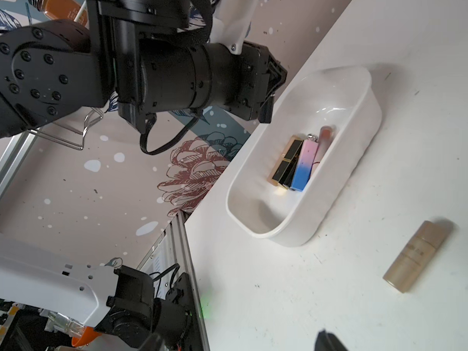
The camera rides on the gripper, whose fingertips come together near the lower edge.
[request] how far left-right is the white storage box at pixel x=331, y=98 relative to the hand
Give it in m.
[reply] 0.143 to the right
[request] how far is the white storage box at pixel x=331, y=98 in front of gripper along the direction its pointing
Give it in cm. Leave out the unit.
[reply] 37.3
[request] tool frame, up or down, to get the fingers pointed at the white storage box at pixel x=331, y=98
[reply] up
